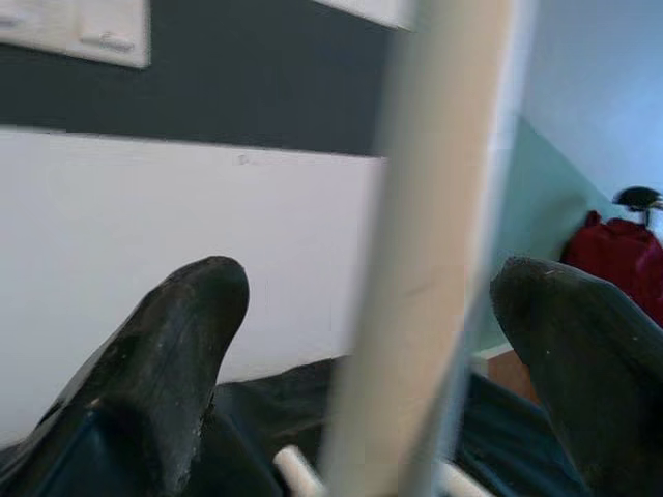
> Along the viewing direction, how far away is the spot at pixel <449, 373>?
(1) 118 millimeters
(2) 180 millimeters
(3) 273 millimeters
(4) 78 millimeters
4
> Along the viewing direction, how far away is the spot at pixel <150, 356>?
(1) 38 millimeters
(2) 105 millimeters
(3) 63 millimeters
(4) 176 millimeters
3
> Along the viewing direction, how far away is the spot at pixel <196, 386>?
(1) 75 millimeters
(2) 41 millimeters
1
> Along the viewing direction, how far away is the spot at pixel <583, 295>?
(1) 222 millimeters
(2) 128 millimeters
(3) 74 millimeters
3
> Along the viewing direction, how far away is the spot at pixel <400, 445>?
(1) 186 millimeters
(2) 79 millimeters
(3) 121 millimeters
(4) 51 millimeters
2
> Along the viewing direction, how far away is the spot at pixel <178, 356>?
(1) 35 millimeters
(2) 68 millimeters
2
